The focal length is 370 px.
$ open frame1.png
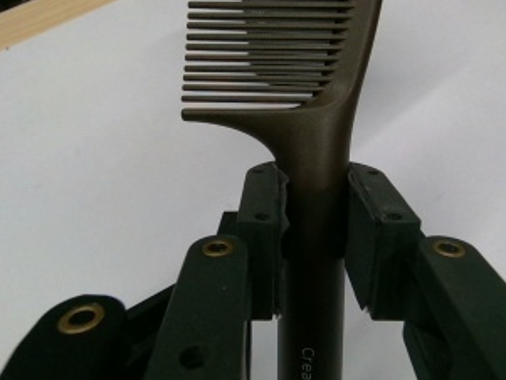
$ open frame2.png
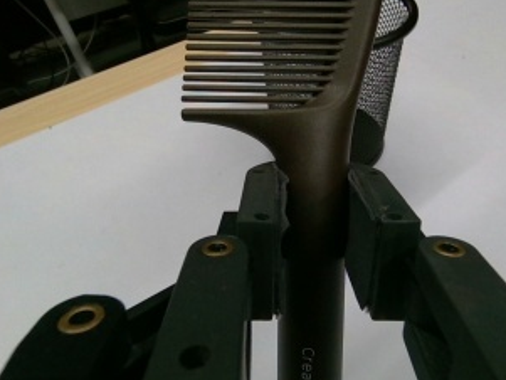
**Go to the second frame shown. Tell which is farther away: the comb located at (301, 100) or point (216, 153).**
Point (216, 153).

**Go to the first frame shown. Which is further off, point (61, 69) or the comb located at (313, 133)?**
Point (61, 69).

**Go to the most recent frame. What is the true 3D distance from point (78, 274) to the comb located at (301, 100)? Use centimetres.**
18.7 centimeters.

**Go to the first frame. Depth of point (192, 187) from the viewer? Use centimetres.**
20.6 centimeters.

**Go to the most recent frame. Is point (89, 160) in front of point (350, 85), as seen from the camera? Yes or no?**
No.

